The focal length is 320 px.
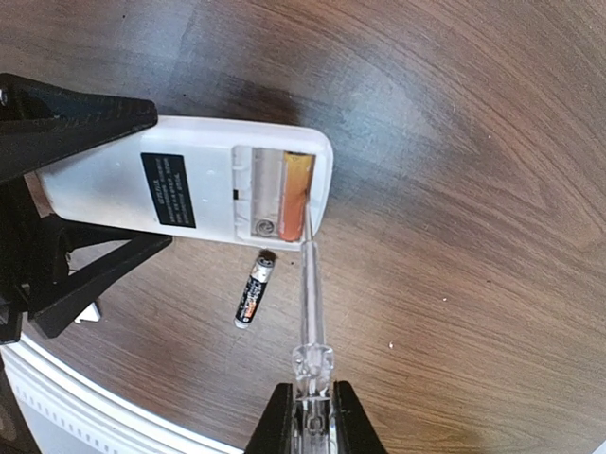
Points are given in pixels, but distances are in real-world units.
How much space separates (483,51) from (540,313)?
0.562 feet

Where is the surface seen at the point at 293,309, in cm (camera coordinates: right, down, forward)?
(-0.8, 4.7, 17.5)

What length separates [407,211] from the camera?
0.157m

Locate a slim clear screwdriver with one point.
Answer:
(311, 293)

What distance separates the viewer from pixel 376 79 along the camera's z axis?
5.45 inches

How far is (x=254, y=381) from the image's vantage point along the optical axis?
19.3 centimetres

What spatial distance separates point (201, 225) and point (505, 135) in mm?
156

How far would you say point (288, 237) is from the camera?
0.132m

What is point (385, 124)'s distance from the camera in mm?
145

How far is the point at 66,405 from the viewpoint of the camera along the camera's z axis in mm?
218

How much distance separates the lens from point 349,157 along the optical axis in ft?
0.491

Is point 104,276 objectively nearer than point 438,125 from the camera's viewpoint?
Yes

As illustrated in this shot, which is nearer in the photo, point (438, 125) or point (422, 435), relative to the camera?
point (438, 125)

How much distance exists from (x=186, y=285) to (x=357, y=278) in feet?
0.315

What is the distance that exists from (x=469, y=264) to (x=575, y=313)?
11.9 centimetres

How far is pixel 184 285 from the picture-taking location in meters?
0.172

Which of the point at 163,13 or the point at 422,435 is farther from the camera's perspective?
the point at 422,435

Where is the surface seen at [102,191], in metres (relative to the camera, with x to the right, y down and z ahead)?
(-0.084, -0.014, 0.112)
